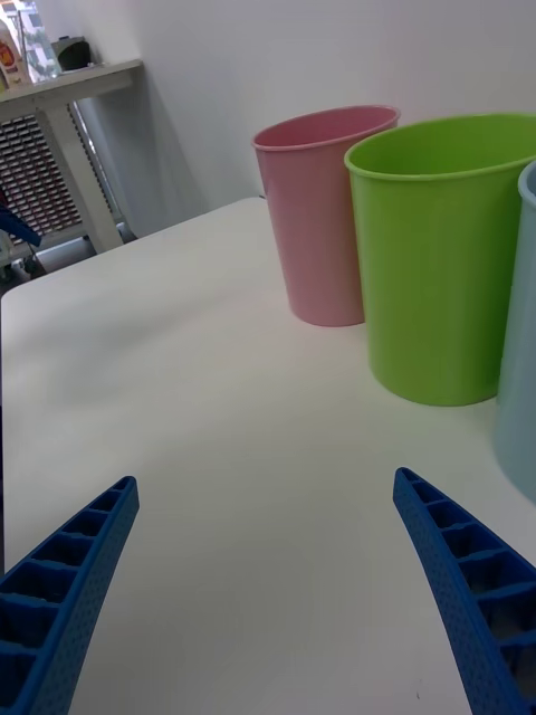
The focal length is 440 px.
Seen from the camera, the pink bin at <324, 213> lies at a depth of 46.2 cm.
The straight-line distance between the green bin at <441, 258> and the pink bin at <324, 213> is 16.7 cm.
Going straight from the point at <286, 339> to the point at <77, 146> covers 132.7 cm.
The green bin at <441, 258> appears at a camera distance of 33.2 cm.
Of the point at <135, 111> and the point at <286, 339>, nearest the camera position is the point at <286, 339>.
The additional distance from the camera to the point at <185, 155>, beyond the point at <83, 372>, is 76.7 cm.
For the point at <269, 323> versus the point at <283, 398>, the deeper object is the point at <269, 323>.
